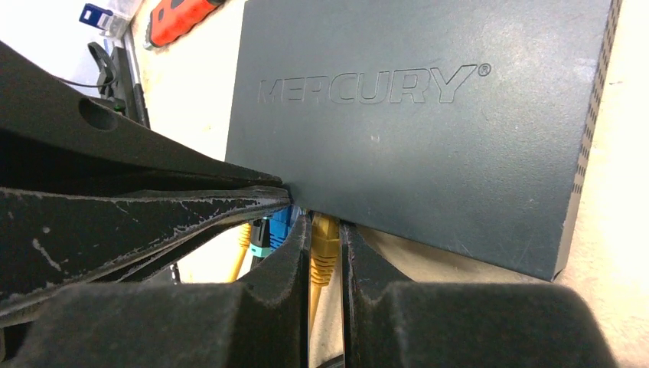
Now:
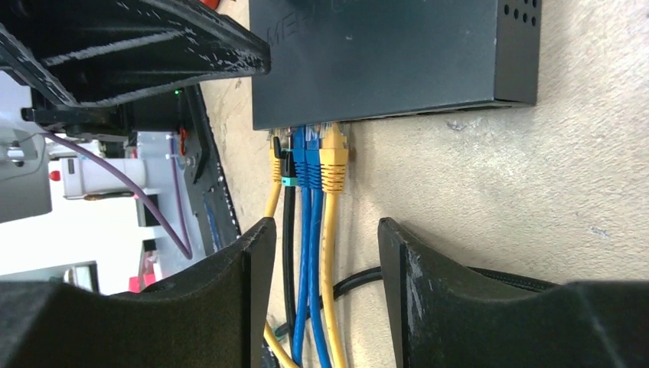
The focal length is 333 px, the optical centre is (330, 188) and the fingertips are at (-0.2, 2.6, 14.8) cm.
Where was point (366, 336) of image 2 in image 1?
out of view
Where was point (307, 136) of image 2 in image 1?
[293, 213]
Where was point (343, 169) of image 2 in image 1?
[333, 262]
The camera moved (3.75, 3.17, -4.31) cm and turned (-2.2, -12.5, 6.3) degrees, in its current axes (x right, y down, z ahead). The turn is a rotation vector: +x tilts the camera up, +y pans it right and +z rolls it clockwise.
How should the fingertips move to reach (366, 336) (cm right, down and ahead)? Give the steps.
Match in image 1: out of view, so can't triangulate
Estimated depth ≈ 17.6 cm
Right of the camera = (x - centre x) * depth / focal length = (366 - 330) * 17.6 / 333 = 1.9 cm
Down from the camera = (y - centre y) * depth / focal length = (336 - 188) * 17.6 / 333 = 7.8 cm
From the fingertips = (right, down, depth) - fingertips = (1.9, 7.8, 17.6) - (-0.2, 2.6, 14.8) = (2.1, 5.2, 2.8) cm
If I closed now, would that point be between the fingertips? no
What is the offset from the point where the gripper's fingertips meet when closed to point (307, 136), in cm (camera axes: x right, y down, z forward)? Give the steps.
Match in image 1: (293, 213)
Lens distortion: small
Without the rotation = (293, 213) rotated by (2.2, 12.5, -6.3) degrees = (368, 200)
Shift in y = 200 - 136 = 64 px
Pixels from centre = 200 - 188 = 12 px
Depth = (focal length * move down - pixels from centre * move ahead) / shift = (333 * 3.17 - 12 * (-4.31)) / 64 = (1055.61 - (-51.72)) / 64 = 1107.33 / 64 = 17.3 cm
Right of the camera = (x - centre x) * depth / focal length = (307 - 330) * 17.3 / 333 = -1.2 cm
Down from the camera = (y - centre y) * depth / focal length = (136 - 188) * 17.3 / 333 = -2.7 cm
From the fingertips = (right, down, depth) - fingertips = (-1.2, -2.7, 17.3) - (-0.2, 2.6, 14.8) = (-1.0, -5.3, 2.5) cm
If I closed now, would that point be between the fingertips? no
